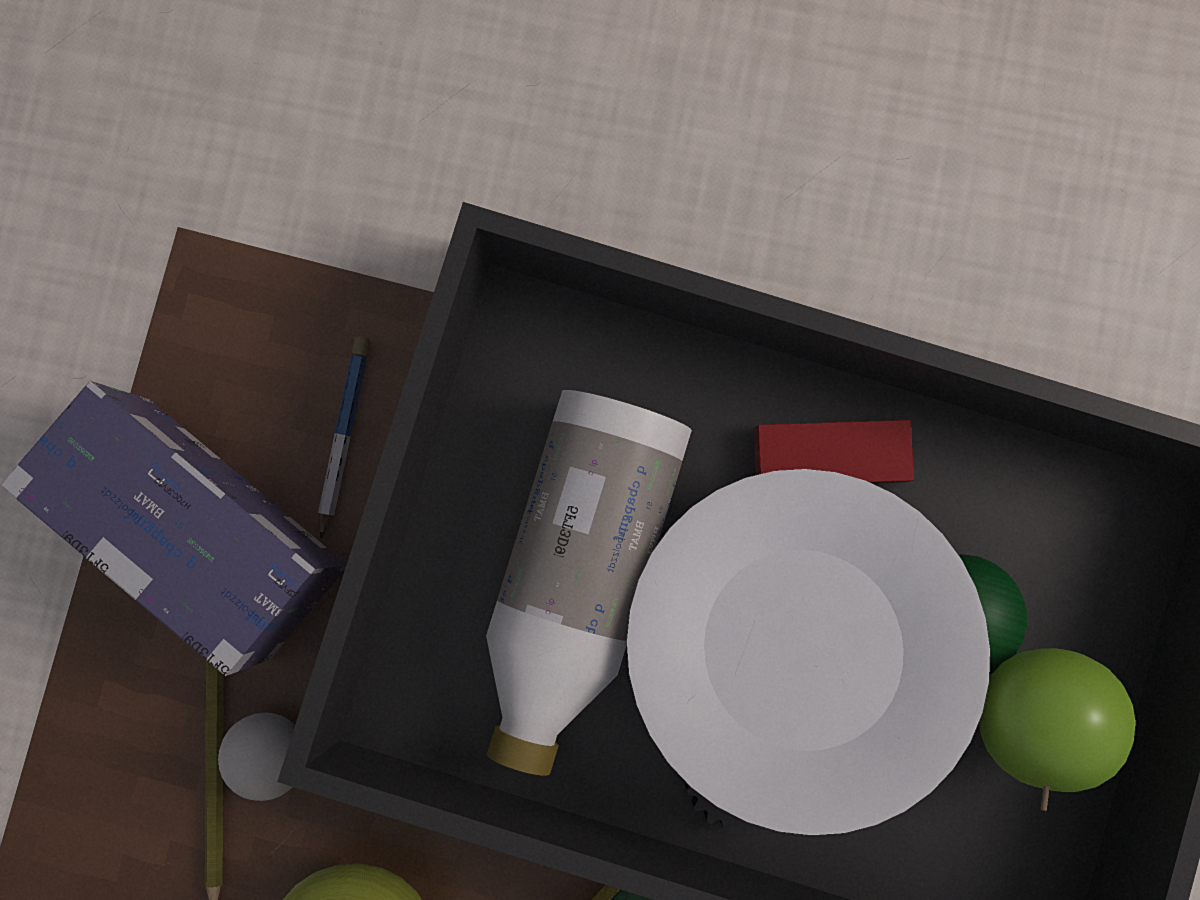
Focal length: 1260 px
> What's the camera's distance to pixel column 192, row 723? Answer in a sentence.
It's about 60.5 centimeters away.
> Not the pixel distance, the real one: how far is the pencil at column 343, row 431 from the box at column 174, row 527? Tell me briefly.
Around 10.0 centimeters.
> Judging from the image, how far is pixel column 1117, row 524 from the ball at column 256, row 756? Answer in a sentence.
The distance is about 42.0 centimeters.
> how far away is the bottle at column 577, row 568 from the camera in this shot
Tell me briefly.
Looks like 54.6 centimeters.
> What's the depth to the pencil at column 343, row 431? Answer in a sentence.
It's 60.8 centimeters away.
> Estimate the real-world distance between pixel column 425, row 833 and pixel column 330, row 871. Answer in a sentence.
The distance is about 5.6 centimeters.
